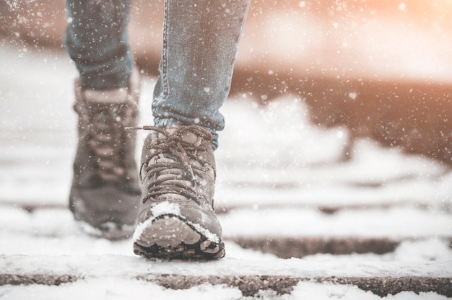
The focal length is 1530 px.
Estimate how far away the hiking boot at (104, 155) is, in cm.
244.2
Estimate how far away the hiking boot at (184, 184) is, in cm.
216.4
